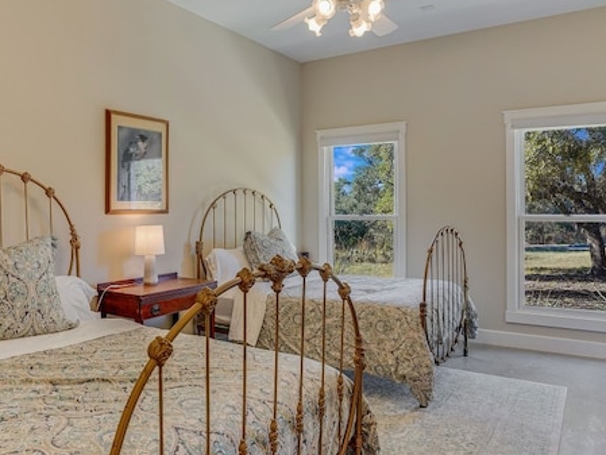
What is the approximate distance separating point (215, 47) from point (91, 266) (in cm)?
234

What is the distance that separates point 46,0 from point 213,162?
1841 millimetres

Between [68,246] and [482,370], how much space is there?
3.35 meters

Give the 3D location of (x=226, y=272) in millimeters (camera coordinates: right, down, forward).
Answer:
(-655, 379, 4113)

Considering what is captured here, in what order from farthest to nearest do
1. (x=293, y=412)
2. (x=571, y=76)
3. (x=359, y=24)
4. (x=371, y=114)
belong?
1. (x=371, y=114)
2. (x=571, y=76)
3. (x=359, y=24)
4. (x=293, y=412)

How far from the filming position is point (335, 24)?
15.1 ft

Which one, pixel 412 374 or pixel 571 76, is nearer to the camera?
pixel 412 374

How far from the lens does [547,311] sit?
4615 mm

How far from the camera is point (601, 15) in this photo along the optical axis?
4264 mm

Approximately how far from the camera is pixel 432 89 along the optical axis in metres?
5.02

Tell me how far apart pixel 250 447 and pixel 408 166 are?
4.11 meters

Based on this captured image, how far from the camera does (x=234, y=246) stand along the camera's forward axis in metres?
4.76

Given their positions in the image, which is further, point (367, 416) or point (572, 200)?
point (572, 200)

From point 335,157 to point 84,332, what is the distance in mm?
3824

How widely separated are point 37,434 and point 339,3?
254 centimetres

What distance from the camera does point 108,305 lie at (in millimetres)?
3285

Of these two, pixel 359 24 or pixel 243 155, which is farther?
pixel 243 155

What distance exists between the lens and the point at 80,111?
3378mm

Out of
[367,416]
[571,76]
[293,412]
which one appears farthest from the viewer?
[571,76]

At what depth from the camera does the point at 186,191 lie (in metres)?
4.25

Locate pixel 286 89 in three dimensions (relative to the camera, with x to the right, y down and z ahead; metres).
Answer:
(-0.19, -1.58, 5.58)

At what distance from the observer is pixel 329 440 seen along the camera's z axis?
199 cm

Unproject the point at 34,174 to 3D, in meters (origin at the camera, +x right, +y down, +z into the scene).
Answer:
(-1.73, -0.34, 3.10)
